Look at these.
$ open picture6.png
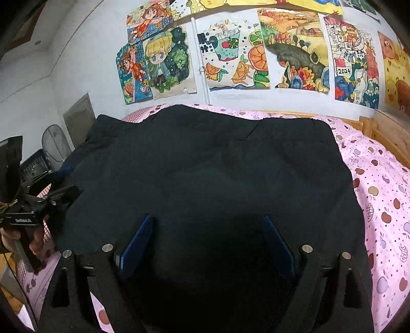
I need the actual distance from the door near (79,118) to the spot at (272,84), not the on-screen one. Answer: I get 165.2 cm.
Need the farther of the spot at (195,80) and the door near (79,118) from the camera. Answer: The door near (79,118) is deeper.
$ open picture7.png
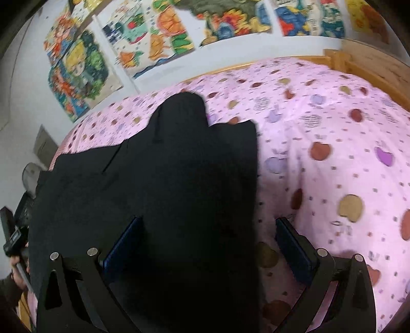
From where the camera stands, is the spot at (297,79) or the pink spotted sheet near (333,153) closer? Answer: Looks like the pink spotted sheet near (333,153).
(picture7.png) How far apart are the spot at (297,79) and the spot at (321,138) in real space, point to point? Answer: Roughly 12.6 cm in a straight line.
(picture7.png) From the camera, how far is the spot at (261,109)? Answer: Somewhere near 15.7 cm.
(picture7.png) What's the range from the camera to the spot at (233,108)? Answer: 19.0 cm, roughly.
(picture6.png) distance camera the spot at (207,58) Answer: 53.4 cm from the camera.
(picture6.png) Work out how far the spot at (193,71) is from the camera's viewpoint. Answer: Maybe 59.0 cm.
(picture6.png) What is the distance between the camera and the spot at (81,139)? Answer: About 132.5 cm from the camera.
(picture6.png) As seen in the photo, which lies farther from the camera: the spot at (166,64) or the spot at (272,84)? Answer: That's the spot at (166,64).
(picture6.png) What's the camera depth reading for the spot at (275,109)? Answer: Maybe 56.0 cm.
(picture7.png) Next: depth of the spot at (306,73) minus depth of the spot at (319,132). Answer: Around 6.4 cm deeper.
